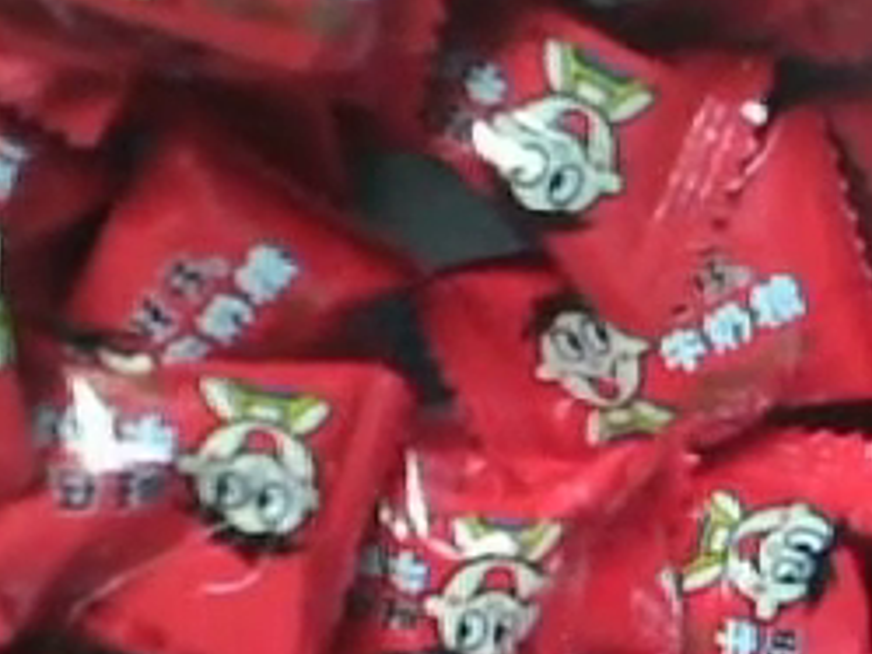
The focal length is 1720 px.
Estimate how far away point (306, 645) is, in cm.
14.3
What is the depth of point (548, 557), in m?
0.16
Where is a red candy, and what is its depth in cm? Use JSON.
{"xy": [618, 148], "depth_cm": 15.1}
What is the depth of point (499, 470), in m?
0.16
